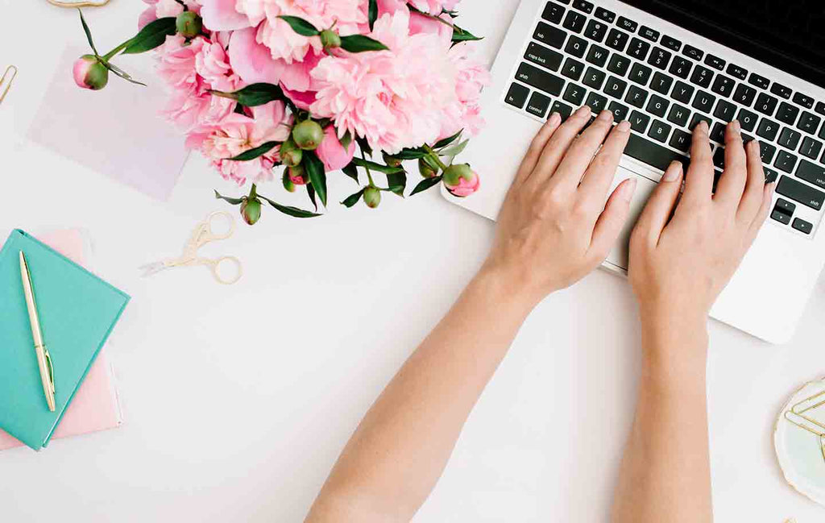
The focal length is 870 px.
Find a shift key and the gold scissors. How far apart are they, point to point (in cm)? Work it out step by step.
Shift key: at (541, 79), depth ≈ 74.3 cm
Gold scissors: at (196, 244), depth ≈ 78.5 cm
Gap in the image plane ≈ 33.6 cm
Depth gap = 78.5 - 74.3 = 4.2 cm
Distance = sqrt(gap in the image plane^2 + depth gap^2) = sqrt(33.6^2 + 4.2^2) = 33.9 cm
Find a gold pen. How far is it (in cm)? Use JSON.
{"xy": [38, 334], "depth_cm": 76.2}
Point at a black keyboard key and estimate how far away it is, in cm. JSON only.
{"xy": [652, 152], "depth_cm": 74.8}
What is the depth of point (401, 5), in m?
0.542
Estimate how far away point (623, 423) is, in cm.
77.8
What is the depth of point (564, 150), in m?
0.754
